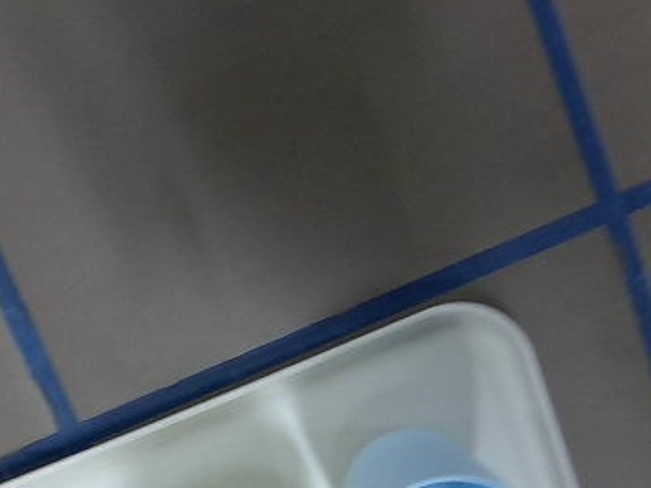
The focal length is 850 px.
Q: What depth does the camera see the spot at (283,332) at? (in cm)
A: 35.1
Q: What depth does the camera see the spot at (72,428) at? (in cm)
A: 34.7
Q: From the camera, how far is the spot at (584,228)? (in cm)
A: 35.8
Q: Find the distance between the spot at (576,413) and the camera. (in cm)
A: 36.7
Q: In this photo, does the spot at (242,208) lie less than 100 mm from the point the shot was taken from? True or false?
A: False.
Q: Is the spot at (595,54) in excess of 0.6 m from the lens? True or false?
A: False.
